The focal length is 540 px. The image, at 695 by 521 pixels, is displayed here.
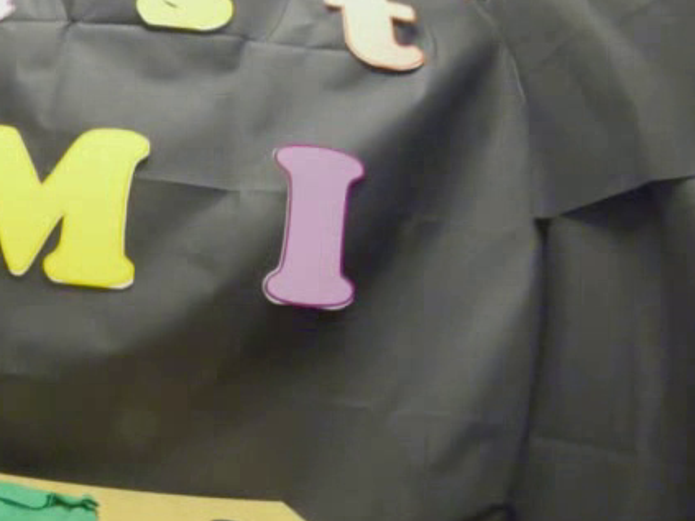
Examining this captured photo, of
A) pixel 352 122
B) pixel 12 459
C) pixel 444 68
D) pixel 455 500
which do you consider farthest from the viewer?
pixel 444 68

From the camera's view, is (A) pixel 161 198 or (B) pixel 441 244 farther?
(B) pixel 441 244

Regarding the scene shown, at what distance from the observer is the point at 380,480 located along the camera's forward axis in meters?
0.844

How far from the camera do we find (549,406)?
2.892 ft

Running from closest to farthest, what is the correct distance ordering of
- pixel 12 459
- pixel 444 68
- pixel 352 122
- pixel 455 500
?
1. pixel 12 459
2. pixel 455 500
3. pixel 352 122
4. pixel 444 68

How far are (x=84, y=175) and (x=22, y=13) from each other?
19.59 inches

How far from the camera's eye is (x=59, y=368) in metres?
0.709

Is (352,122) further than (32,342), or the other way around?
(352,122)

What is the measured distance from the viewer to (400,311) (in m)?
0.924

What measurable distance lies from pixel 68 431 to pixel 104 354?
6.27 inches

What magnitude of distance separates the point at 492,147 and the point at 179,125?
630mm

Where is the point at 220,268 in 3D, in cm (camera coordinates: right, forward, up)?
(-20.2, 83.0, -1.5)

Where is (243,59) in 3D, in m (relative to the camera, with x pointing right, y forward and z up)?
(-0.163, 0.988, 0.459)

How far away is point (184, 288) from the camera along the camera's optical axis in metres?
0.809

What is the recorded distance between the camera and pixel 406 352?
911 mm

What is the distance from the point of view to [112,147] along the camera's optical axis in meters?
0.840

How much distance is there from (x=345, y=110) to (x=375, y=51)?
214 mm

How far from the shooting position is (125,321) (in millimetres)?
768

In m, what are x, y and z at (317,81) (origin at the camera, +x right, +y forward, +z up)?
(-0.026, 1.019, 0.406)

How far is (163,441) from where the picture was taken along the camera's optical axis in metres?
0.767

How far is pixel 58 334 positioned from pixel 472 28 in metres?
1.218

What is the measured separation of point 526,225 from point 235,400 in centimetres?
69.0

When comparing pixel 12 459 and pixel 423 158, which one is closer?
pixel 12 459
